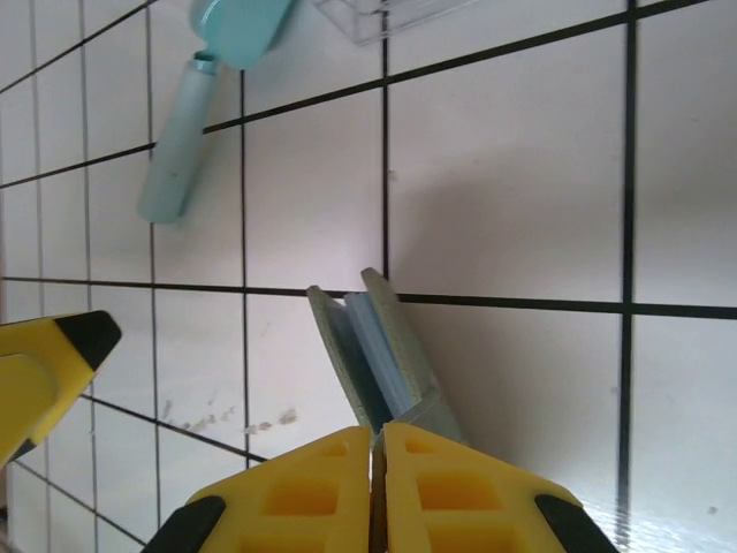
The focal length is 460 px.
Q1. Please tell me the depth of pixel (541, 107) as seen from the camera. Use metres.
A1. 0.171

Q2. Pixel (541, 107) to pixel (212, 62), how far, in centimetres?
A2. 17.6

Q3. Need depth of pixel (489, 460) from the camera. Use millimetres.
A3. 73

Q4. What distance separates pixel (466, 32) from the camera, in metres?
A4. 0.186

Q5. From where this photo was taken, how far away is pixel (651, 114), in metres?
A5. 0.151

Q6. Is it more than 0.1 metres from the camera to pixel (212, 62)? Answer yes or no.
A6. Yes.

